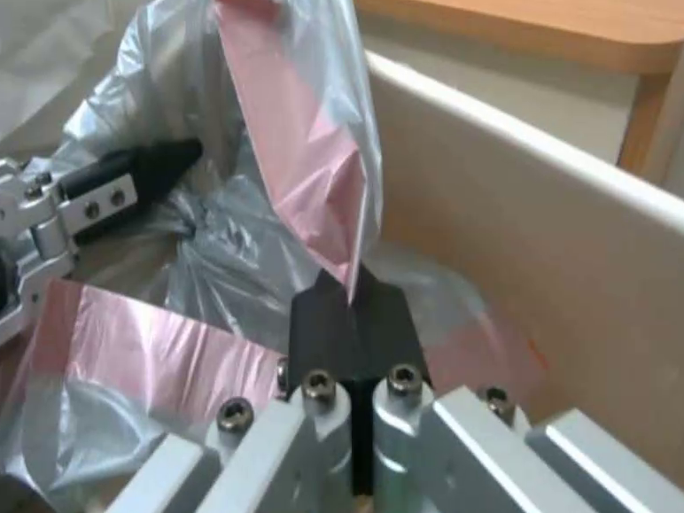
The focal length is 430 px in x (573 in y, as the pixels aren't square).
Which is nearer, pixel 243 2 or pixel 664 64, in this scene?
pixel 243 2

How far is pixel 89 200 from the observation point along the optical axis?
5.98 inches

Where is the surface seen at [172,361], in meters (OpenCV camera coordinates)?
(-0.052, 0.024, 0.130)

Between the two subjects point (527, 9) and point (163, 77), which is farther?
point (527, 9)

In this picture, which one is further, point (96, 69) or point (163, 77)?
point (96, 69)

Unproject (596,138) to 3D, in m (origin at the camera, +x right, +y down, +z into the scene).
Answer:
(0.156, -0.055, 0.275)

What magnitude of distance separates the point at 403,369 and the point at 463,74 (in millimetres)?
255

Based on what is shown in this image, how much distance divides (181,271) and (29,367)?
5.5 cm

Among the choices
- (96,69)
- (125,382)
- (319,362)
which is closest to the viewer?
(319,362)

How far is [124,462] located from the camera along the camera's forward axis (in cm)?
12.3

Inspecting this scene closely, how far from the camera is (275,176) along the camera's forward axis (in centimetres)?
11.7

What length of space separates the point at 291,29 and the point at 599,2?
0.233m

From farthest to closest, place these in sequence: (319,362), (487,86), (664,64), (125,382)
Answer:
(487,86)
(664,64)
(125,382)
(319,362)

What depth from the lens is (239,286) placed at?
0.537 feet

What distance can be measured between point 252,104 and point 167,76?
0.200 ft

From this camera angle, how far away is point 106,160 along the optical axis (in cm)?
15.8

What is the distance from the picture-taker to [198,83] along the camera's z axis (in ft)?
0.549

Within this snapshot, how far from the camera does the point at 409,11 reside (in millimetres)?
306

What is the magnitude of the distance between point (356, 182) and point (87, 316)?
0.305 ft

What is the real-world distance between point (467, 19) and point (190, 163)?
198 millimetres

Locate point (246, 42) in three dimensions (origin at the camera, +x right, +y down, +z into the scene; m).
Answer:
(-0.030, -0.051, 0.132)

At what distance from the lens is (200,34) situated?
0.527 feet

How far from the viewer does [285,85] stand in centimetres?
12.8
